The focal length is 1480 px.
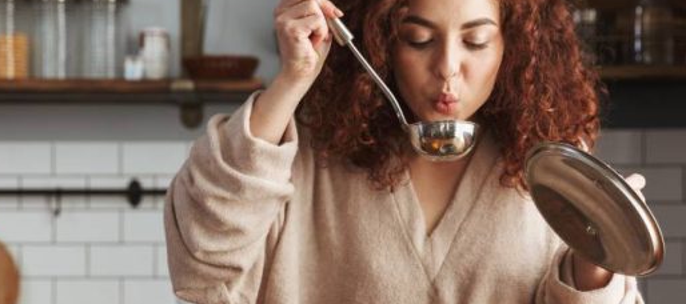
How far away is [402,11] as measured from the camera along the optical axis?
6.53 ft

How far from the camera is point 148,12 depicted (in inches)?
167

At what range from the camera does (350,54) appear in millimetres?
2115

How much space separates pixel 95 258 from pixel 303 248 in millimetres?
2184

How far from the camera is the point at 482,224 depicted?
208 centimetres

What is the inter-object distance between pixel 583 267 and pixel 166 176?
2.49 m

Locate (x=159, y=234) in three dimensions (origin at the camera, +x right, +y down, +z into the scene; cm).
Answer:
(-52, 23, 420)

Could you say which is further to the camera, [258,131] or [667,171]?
[667,171]

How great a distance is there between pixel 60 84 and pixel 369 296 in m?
2.08

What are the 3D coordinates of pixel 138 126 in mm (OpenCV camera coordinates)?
(-587, -75, 4228)

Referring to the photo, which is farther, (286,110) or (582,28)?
(582,28)

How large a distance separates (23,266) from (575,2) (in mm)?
2226

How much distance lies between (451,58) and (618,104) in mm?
2319

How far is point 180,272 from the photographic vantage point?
1.96 meters

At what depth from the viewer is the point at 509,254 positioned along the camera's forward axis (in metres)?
2.05

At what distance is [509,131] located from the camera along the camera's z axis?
209cm

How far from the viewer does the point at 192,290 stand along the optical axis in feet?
6.50

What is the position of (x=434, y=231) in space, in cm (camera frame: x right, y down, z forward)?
(13, 11, 208)

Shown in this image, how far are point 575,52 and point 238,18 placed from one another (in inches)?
86.5

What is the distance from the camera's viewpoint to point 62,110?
4218mm

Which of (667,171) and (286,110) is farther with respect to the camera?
(667,171)
